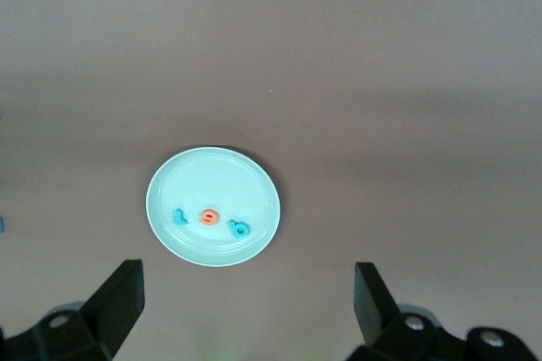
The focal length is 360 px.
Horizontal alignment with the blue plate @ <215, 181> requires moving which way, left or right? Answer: left
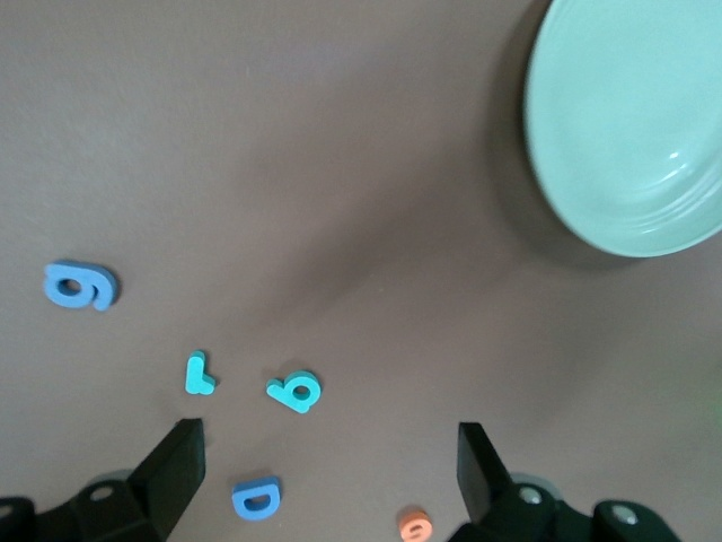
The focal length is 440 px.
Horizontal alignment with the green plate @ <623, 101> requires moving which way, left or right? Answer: right
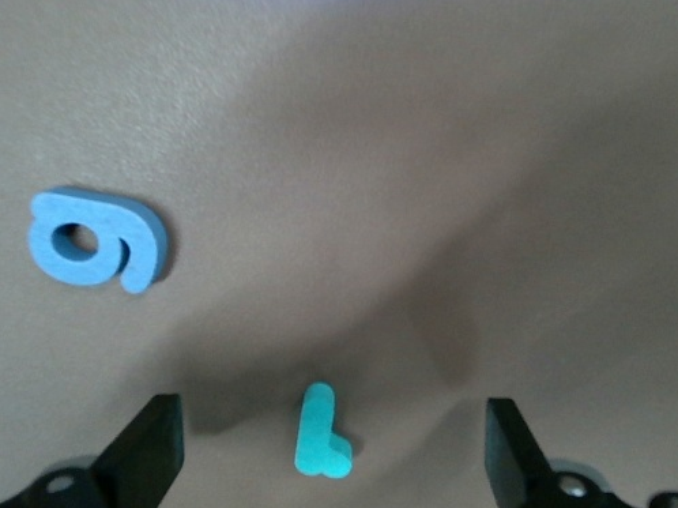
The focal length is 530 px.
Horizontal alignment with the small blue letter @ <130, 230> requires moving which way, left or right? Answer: left
